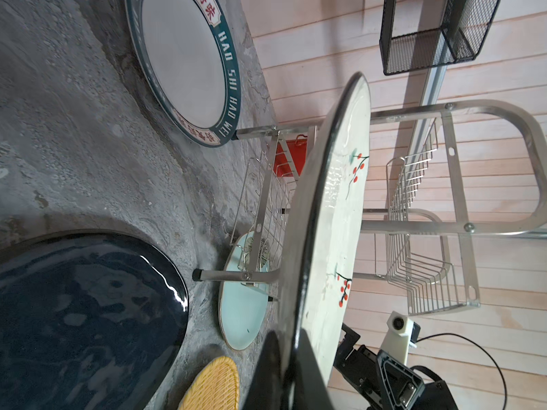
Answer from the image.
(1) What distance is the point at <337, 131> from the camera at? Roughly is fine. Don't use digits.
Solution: three inches
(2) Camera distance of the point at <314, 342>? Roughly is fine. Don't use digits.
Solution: five inches
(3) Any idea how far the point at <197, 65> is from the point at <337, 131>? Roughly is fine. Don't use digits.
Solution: twelve inches
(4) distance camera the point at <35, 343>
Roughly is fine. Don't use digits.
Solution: six inches
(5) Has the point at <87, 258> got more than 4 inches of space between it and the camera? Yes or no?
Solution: yes
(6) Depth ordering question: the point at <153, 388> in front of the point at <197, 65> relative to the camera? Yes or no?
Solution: yes
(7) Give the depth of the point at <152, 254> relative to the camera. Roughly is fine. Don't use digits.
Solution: nine inches
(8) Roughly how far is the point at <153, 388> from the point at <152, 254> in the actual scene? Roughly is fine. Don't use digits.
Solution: five inches
